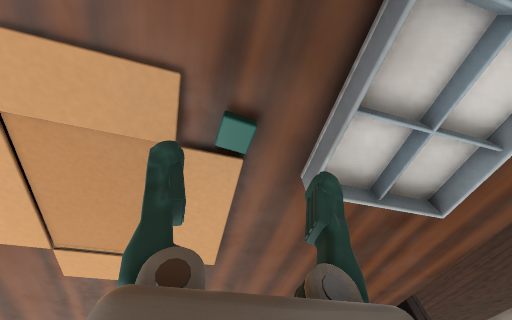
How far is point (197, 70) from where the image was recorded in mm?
141

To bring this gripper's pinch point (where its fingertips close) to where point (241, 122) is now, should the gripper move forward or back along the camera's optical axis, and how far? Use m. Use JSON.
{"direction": "forward", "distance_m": 0.026}

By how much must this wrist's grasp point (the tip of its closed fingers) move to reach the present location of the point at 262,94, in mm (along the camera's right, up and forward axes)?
(9, 54, 29)

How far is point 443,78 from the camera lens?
14.5 centimetres

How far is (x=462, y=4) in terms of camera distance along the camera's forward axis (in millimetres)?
122

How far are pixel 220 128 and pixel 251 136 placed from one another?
0.023m

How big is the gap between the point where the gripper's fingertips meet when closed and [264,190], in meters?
0.084

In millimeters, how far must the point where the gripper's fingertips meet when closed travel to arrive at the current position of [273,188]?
84

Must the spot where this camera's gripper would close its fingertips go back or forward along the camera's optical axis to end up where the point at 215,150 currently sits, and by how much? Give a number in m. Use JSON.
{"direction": "forward", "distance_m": 0.053}

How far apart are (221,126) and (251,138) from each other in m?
0.024

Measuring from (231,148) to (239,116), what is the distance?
0.082 feet

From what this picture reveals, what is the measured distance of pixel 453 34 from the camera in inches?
5.14

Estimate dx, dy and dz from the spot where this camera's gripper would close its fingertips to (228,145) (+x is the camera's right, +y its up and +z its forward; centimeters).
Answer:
(-1.7, 1.8, 3.6)

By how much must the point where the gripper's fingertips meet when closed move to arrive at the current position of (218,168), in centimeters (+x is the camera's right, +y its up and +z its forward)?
(-2.8, 0.0, 5.4)

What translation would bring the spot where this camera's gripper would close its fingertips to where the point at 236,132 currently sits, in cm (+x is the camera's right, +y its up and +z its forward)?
(-1.0, 2.7, 3.0)

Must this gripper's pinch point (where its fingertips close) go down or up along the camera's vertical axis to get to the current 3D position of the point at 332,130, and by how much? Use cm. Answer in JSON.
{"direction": "up", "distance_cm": 2.8}

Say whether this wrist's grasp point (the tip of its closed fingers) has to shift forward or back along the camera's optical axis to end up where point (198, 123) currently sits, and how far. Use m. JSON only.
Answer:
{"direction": "forward", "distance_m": 0.039}

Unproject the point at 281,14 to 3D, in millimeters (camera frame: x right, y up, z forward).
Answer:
(15, 87, 126)

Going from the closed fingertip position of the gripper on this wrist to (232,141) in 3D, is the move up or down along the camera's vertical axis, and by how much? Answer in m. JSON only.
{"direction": "up", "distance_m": 0.021}

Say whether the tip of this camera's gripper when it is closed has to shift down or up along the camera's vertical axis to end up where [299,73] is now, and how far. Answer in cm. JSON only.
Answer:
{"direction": "up", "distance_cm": 6.7}
